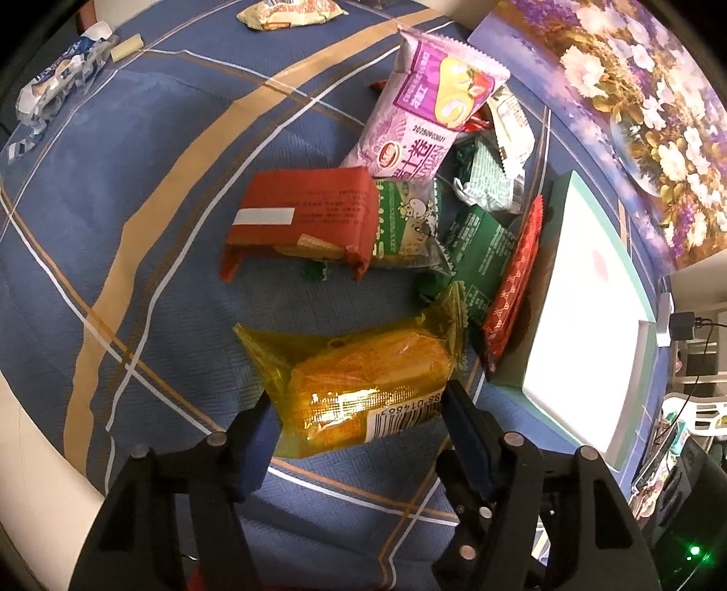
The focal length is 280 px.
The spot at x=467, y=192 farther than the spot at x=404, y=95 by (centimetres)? About 6.0 cm.
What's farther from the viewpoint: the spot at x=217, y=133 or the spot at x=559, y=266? The spot at x=559, y=266.
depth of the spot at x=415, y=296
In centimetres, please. About 16.4 cm.
